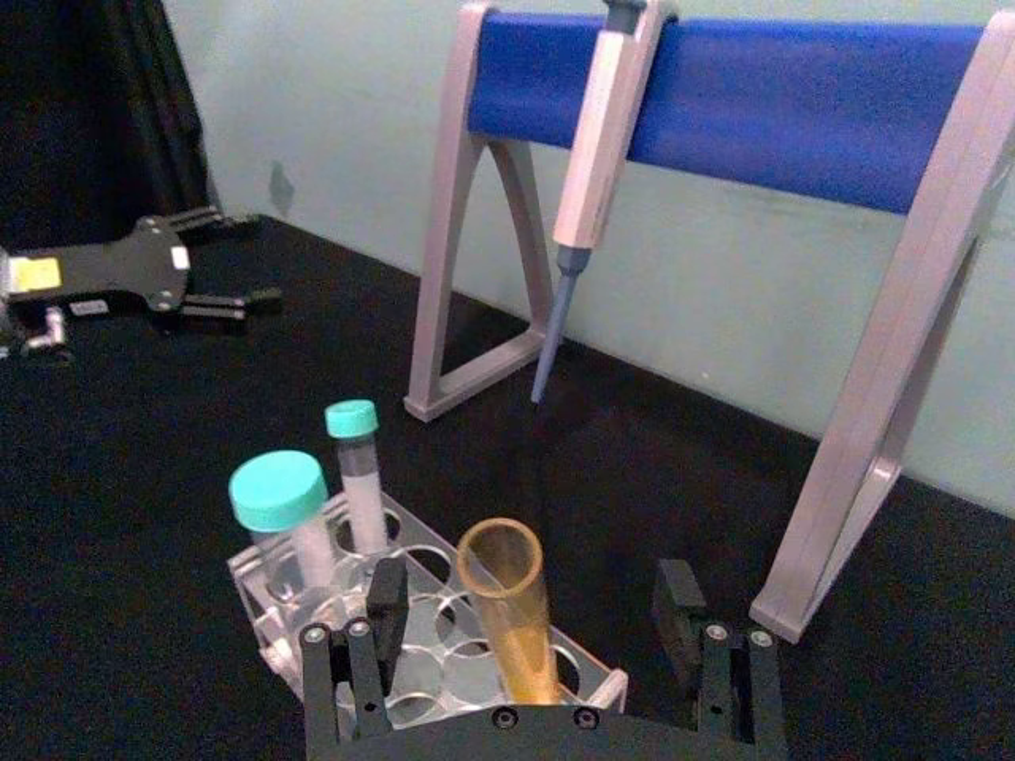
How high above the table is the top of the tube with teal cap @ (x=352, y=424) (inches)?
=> About 5.4 in.
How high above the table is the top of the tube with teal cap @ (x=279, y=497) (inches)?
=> About 5.8 in.
